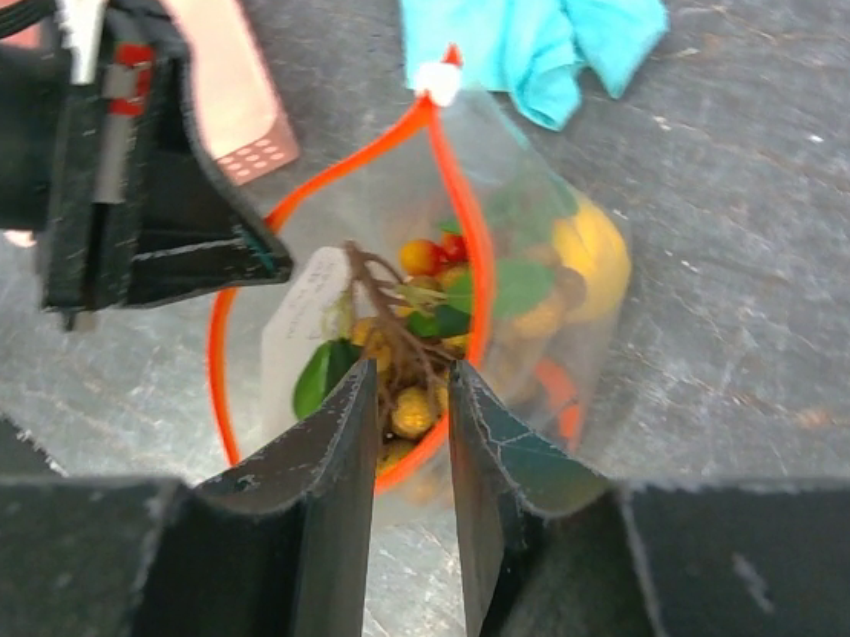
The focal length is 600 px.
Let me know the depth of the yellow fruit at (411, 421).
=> ~0.28 metres.
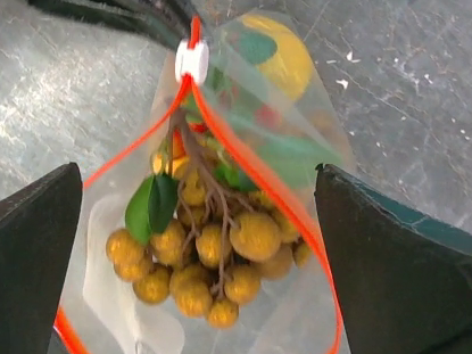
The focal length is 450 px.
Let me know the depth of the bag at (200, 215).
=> ~0.26 metres.
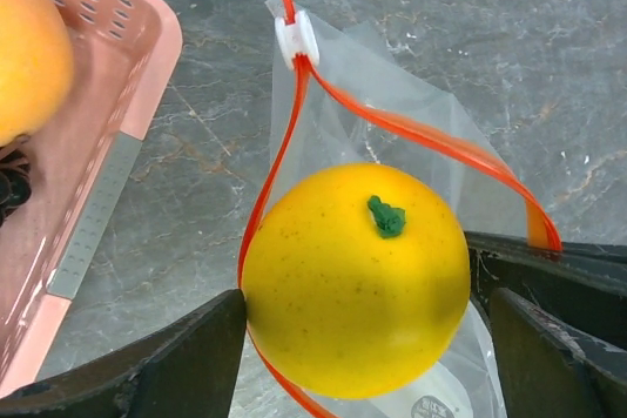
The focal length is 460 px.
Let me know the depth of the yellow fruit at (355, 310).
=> ~0.13 metres.
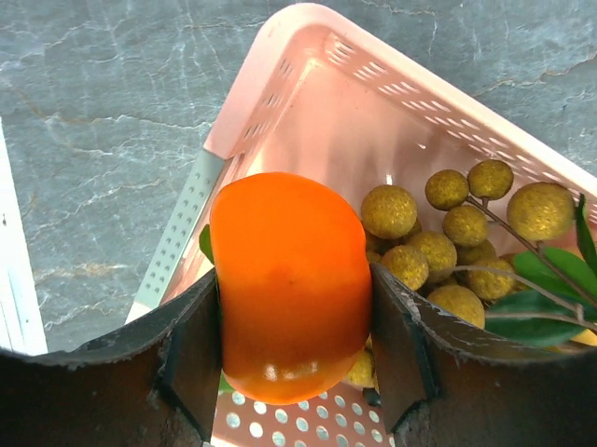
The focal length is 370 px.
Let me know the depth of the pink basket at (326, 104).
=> ~0.21 metres.
